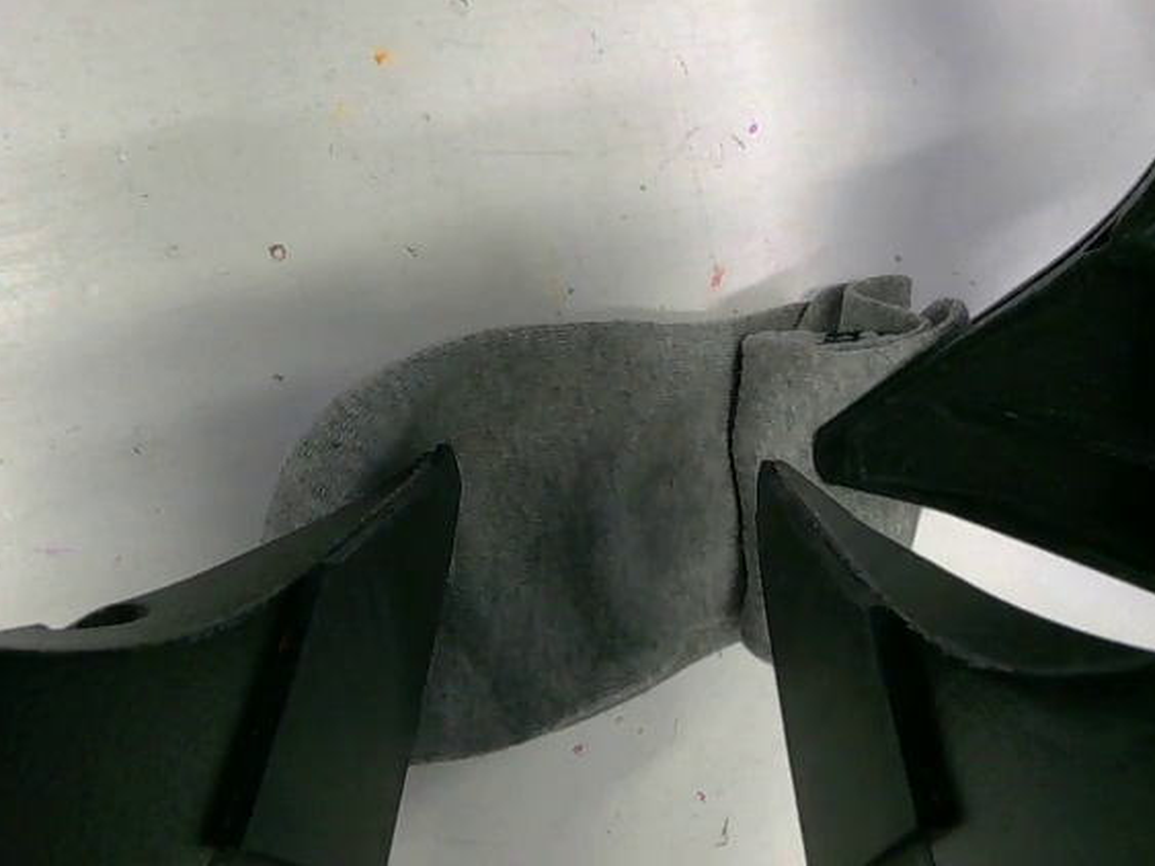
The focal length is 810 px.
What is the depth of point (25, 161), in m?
0.12
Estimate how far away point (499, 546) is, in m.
0.17
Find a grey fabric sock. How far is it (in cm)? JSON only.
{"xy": [595, 579], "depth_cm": 18.0}
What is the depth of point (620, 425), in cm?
18.4
